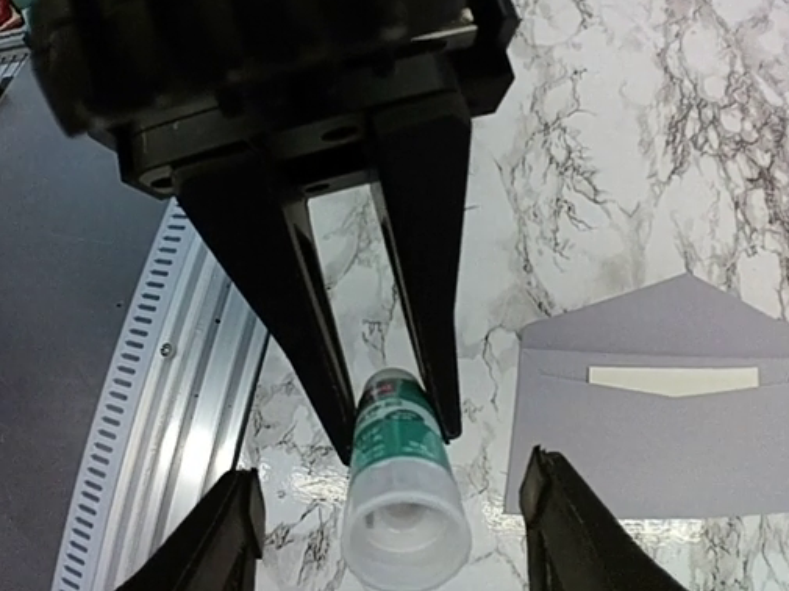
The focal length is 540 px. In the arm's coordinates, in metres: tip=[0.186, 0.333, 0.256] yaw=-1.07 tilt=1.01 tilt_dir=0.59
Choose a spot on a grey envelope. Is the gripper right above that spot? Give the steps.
Grey envelope: at (722, 452)
Going straight down, the gripper lands at: (380, 495)
Error right in the picture ~ 0.198 m
Error up in the picture ~ 0.011 m
Picture right, in the arm's axes = (cos(yaw), sin(yaw)) = (cos(-1.07), sin(-1.07)) = (0.480, -0.877)
Picture up, in the arm's axes = (-sin(yaw), cos(yaw)) = (0.877, 0.480)
Move = error right * picture right + error up * picture up = 0.198 * (0.480, -0.877) + 0.011 * (0.877, 0.480) = (0.105, -0.168) m
Target = tip + move = (0.186, 0.333) + (0.105, -0.168) = (0.291, 0.165) m
Length of the move = sqrt(0.105**2 + (-0.168)**2) = 0.198 m
Lined up (within 0.02 m)? 0.198 >= 0.02, so no
